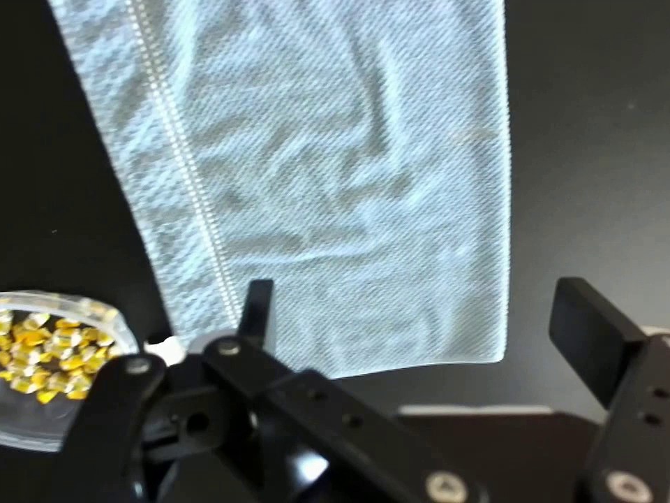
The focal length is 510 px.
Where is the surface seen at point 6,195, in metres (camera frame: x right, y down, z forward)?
(-0.286, -0.049, 0.440)

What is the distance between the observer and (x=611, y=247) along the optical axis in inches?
20.24

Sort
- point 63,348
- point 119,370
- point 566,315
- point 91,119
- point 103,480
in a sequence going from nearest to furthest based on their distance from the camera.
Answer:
point 103,480 < point 119,370 < point 566,315 < point 91,119 < point 63,348

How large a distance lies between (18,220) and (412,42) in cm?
37.3

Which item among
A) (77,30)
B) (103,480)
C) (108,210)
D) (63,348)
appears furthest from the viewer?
(63,348)

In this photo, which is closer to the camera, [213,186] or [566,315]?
[566,315]

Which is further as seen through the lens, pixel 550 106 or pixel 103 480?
pixel 550 106

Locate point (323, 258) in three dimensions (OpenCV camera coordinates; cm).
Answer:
(-1.1, 0.7, 48.7)

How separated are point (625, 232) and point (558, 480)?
19.62 inches

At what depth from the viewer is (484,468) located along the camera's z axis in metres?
0.083

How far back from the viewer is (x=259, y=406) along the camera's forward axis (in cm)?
9.4

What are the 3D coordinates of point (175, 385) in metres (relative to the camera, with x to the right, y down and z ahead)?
(-0.035, 0.029, 0.110)

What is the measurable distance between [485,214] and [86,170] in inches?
14.11

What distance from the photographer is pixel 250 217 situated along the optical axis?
0.461 meters

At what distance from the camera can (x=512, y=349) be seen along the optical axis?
1.836 feet

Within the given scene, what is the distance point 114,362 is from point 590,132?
18.24 inches

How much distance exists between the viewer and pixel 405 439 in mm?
77

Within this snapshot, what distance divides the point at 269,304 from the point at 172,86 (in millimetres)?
325

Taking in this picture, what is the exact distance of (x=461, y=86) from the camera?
428mm

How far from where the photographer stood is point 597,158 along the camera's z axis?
0.470 m

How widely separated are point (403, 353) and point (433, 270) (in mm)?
103

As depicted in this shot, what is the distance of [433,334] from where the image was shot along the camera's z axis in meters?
0.538

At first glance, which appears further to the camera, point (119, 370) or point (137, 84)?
point (137, 84)
